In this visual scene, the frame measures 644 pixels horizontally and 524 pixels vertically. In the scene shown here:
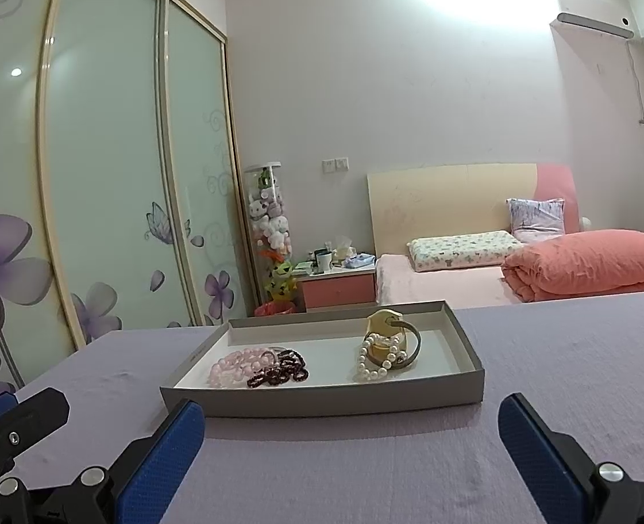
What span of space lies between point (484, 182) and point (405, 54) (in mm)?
1036

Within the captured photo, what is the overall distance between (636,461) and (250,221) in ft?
8.184

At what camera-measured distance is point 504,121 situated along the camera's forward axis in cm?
207.9

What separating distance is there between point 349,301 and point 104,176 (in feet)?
4.952

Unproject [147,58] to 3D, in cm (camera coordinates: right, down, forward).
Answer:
(-87.5, -101.9, 139.5)

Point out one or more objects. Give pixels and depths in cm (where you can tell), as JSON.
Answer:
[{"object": "dark red bead bracelet", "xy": [281, 373]}, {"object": "nightstand", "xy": [338, 283], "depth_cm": 211.2}, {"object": "pink bead bracelet", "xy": [238, 366]}, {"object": "shallow grey tray", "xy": [330, 401], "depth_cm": 29.7}, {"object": "white pearl bracelet", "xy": [375, 360]}, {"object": "dark band", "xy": [390, 327]}]

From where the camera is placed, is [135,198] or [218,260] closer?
[135,198]

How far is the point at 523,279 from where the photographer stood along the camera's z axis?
1339mm

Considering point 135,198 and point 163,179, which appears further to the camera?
point 163,179

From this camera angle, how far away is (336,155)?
2.318 meters

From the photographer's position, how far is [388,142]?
224.9 cm

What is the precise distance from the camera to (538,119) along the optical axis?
6.640 ft

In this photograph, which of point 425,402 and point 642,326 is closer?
point 425,402

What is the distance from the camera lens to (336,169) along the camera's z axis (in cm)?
233.7

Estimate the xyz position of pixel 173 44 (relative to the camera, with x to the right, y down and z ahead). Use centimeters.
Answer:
(-84.1, -121.9, 157.2)

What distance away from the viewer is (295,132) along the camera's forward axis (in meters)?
2.333

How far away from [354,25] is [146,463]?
2698 mm

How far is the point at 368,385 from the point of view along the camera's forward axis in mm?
289
